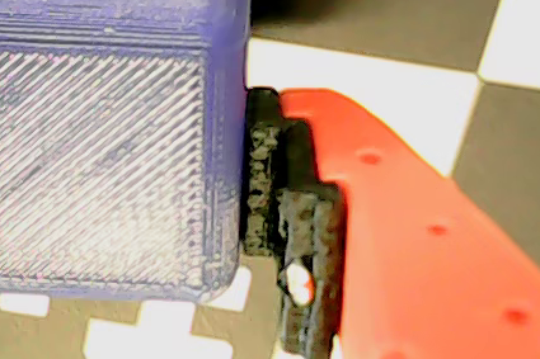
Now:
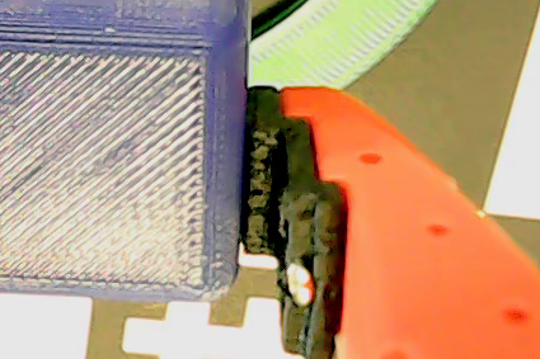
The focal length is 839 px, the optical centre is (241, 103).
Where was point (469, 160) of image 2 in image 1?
out of view
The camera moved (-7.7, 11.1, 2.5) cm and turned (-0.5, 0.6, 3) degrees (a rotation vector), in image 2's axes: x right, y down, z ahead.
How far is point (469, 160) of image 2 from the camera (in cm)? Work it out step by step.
Same point in image 1: out of view, so can't triangulate
Depth ≈ 9.5 cm
